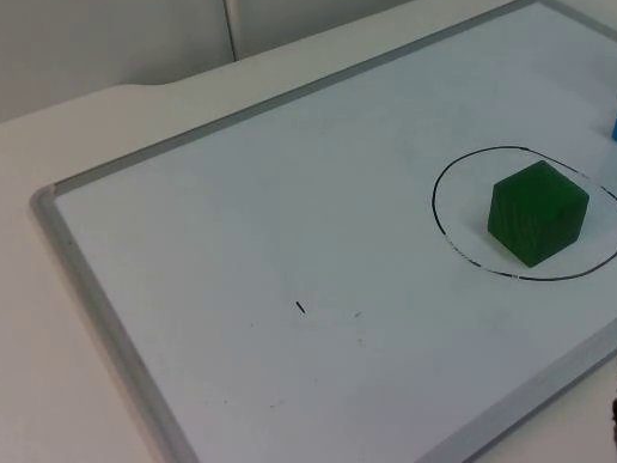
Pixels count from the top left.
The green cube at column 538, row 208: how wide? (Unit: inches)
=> Approximately 2.8 inches
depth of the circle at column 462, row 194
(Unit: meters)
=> Approximately 0.589 meters
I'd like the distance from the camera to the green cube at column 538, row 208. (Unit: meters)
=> Approximately 0.502 meters
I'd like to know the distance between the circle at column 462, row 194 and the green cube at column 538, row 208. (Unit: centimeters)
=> Approximately 9.8 centimeters
